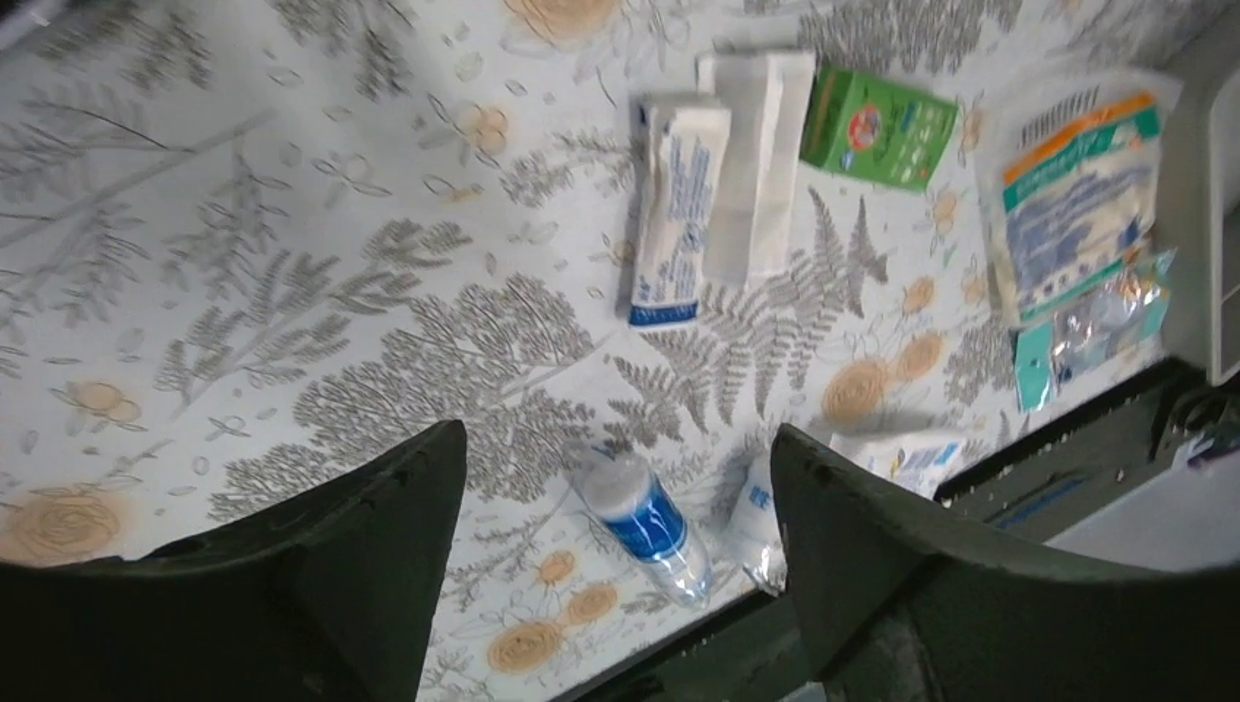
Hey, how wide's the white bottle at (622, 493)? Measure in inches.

Best guess: 1.1 inches.

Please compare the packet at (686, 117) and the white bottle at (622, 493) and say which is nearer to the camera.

Should be the packet.

